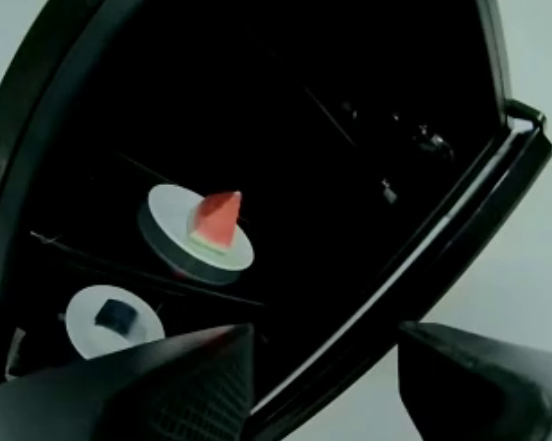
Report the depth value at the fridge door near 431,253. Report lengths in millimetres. Roughly 294 millimetres.
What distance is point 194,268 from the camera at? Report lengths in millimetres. Roughly 275 millimetres.
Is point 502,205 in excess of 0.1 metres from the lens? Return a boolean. True
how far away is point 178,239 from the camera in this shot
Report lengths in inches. Depth: 10.7 inches.
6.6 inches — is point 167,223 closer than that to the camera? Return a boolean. False
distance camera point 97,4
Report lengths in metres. Looks like 0.083 metres.
